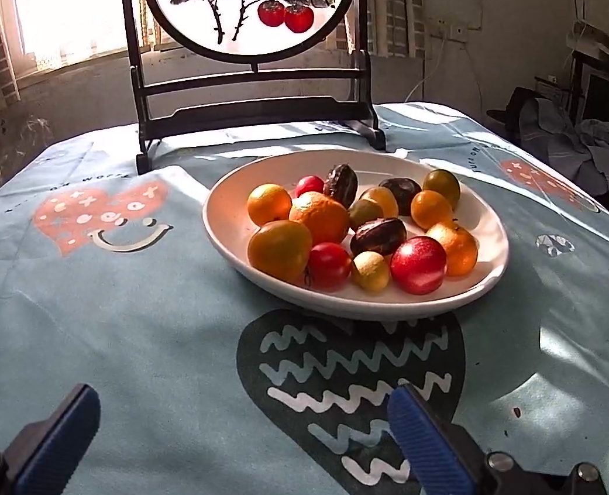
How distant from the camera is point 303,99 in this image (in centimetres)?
53.5

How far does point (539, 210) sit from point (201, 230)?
1.234 ft

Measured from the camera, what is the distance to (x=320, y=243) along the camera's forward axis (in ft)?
0.86

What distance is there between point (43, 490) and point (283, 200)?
25.9 cm

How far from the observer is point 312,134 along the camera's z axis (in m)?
0.55

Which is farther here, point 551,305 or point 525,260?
point 525,260

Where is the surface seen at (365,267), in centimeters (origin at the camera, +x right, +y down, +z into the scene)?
(4.1, 1.3, 23.7)

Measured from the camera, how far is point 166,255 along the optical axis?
28.5 centimetres

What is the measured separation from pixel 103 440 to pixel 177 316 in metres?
0.10

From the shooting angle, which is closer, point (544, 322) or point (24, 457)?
point (24, 457)

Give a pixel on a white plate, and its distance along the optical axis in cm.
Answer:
(465, 299), 20.4 cm

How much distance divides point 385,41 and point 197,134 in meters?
0.70

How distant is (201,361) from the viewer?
0.20 meters

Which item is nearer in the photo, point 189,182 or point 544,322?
point 544,322

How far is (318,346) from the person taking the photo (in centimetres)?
21.5

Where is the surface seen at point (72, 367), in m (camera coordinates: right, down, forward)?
(-0.144, 0.074, 0.181)

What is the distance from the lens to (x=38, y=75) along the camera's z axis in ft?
2.71

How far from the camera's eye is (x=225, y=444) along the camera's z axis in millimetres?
157
